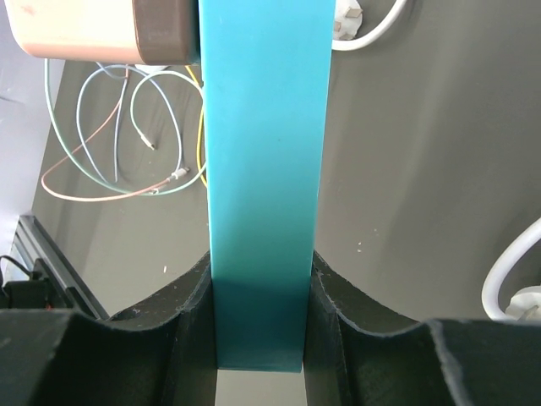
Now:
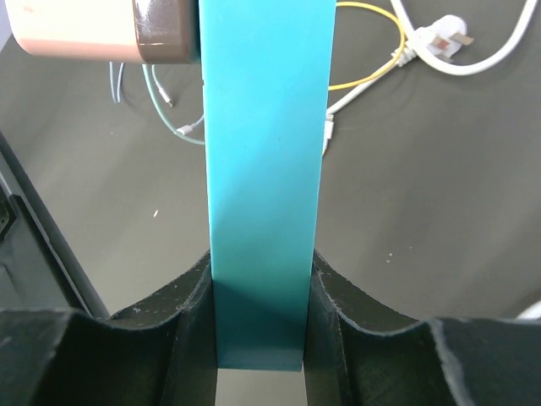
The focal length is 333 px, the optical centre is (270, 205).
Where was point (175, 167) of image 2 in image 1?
[170, 221]
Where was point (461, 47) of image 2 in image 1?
[362, 20]
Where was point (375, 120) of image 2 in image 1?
hidden
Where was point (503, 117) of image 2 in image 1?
[420, 68]
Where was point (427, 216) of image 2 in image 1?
[380, 192]
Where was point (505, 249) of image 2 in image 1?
[463, 199]
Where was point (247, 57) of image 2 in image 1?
moved
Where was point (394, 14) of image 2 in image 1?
hidden
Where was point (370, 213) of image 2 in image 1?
[330, 207]
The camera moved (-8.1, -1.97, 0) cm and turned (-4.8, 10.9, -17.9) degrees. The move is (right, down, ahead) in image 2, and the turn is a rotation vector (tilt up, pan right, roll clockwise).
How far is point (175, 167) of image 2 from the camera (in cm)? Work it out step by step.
In image 1: (170, 221)
Lens distortion: small
Without the rotation = (170, 221) rotated by (4.8, -10.9, 17.9) degrees = (101, 149)
Parallax in x = 101 − 175 = -74 px
Pixels from centre = 101 − 270 = -169 px
Depth = (focal length × move right − pixels from centre × move ahead) ÷ parallax = (333 × (-8.1) − (-169) × 0) ÷ (-74) = (-2697.3 − 0) ÷ (-74) = -2697.3 ÷ (-74) = 36.5 cm
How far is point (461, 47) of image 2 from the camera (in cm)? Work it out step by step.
In image 1: (362, 20)
Lens distortion: small
Without the rotation = (362, 20) rotated by (4.8, -10.9, 17.9) degrees = (356, 21)
Parallax in x = 356 − 461 = -105 px
Pixels from centre = 356 − 270 = 86 px
Depth = (focal length × move right − pixels from centre × move ahead) ÷ parallax = (333 × (-8.1) − 86 × 0) ÷ (-105) = (-2697.3 − 0) ÷ (-105) = -2697.3 ÷ (-105) = 25.7 cm
